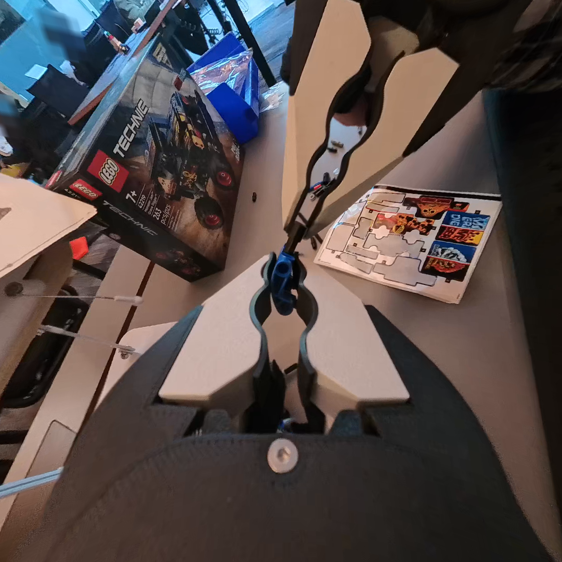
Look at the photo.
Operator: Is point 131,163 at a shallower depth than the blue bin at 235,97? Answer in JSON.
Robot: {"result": true}
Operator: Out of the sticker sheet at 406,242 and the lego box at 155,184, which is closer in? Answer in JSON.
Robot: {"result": "sticker sheet"}
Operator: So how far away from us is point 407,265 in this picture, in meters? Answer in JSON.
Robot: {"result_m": 0.229}
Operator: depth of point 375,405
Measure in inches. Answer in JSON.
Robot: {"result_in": 2.4}
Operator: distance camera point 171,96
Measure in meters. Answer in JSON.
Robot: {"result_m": 0.330}
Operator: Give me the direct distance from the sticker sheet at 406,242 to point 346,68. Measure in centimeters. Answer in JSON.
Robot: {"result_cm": 16.6}
